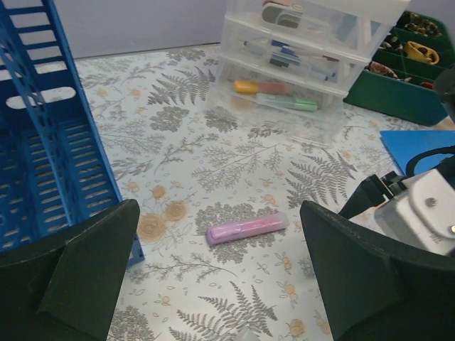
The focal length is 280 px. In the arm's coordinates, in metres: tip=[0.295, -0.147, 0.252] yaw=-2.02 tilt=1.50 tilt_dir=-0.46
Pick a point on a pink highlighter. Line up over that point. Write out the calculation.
Pink highlighter: at (231, 231)
Spot straight below the gripper: (189, 297)
Offset right in the picture ≈ 0.048 m
Offset up in the picture ≈ 0.081 m
Picture right, in the arm's axes = (cos(yaw), sin(yaw)) = (cos(-2.02), sin(-2.02)) = (-0.434, -0.901)
Picture up, in the arm's axes = (-sin(yaw), cos(yaw)) = (0.901, -0.434)
Move = offset right × picture right + offset up × picture up = 0.048 × (-0.434, -0.901) + 0.081 × (0.901, -0.434) = (0.052, -0.078) m
Goal = tip + move = (0.295, -0.147) + (0.052, -0.078) = (0.347, -0.225) m
Distance to move = √(0.052² + (-0.078)²) = 0.094 m
Lined up before the move (within 0.02 m)? 0.094 ≥ 0.02, so no
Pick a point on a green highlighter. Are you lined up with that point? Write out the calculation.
Green highlighter: at (297, 103)
Spot straight below the gripper: (189, 297)
Offset right in the picture ≈ 0.172 m
Offset up in the picture ≈ 0.336 m
Picture right, in the arm's axes = (cos(yaw), sin(yaw)) = (cos(-2.02), sin(-2.02)) = (-0.434, -0.901)
Picture up, in the arm's axes = (-sin(yaw), cos(yaw)) = (0.901, -0.434)
Move = offset right × picture right + offset up × picture up = 0.172 × (-0.434, -0.901) + 0.336 × (0.901, -0.434) = (0.228, -0.301) m
Goal = tip + move = (0.295, -0.147) + (0.228, -0.301) = (0.523, -0.448) m
Distance to move = √(0.228² + (-0.301)²) = 0.378 m
Lined up (within 0.02 m)? 0.378 ≥ 0.02, so no
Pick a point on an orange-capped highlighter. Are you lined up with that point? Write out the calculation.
Orange-capped highlighter: at (242, 87)
Spot straight below the gripper: (189, 297)
Offset right in the picture ≈ 0.068 m
Offset up in the picture ≈ 0.357 m
Picture right, in the arm's axes = (cos(yaw), sin(yaw)) = (cos(-2.02), sin(-2.02)) = (-0.434, -0.901)
Picture up, in the arm's axes = (-sin(yaw), cos(yaw)) = (0.901, -0.434)
Move = offset right × picture right + offset up × picture up = 0.068 × (-0.434, -0.901) + 0.357 × (0.901, -0.434) = (0.292, -0.216) m
Goal = tip + move = (0.295, -0.147) + (0.292, -0.216) = (0.587, -0.363) m
Distance to move = √(0.292² + (-0.216)²) = 0.363 m
Lined up (within 0.02 m)? 0.363 ≥ 0.02, so no
